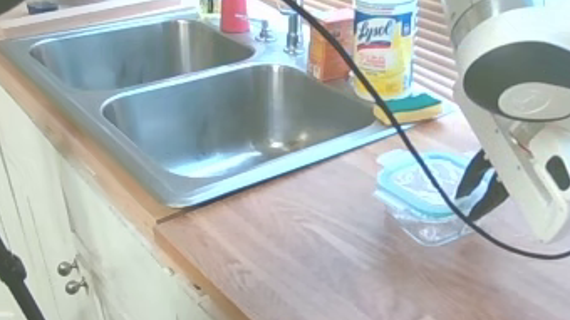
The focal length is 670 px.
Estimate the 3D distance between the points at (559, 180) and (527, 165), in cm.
6.2
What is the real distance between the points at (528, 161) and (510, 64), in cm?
18.7
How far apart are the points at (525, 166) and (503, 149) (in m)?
0.032
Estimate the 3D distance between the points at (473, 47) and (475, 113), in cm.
21.0
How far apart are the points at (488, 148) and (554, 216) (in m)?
0.106
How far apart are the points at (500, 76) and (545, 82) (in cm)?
3.2
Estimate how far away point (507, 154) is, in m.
0.666
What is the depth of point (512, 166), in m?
0.662
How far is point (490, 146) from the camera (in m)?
0.686
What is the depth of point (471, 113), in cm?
70.3
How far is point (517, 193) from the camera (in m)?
0.663
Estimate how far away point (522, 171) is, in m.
0.651
